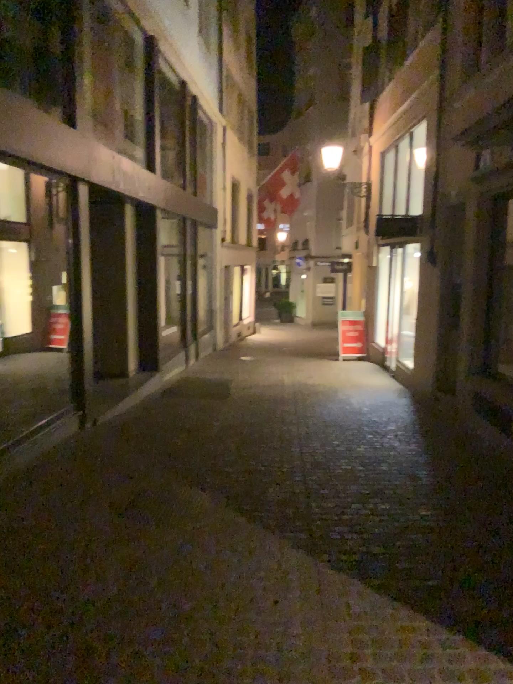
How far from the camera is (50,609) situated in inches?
108

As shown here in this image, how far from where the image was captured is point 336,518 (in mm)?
3953

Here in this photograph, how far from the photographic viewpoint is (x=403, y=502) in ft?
13.8

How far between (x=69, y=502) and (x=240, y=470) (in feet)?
4.88

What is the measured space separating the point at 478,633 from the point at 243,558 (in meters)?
1.31

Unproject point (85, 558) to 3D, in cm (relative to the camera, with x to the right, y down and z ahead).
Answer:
(-97, 128, 327)

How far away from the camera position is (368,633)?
2633mm

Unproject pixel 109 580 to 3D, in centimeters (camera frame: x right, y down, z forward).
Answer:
(-78, 130, 304)

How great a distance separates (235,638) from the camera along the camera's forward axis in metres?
2.57

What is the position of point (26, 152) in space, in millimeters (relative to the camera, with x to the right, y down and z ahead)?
(-1853, -1476, 4633)

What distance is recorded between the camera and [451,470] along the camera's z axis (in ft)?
15.9

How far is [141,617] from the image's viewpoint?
2.71 meters

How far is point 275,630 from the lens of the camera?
2.64 m

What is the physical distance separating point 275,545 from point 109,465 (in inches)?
75.3

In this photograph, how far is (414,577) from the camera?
10.3 feet
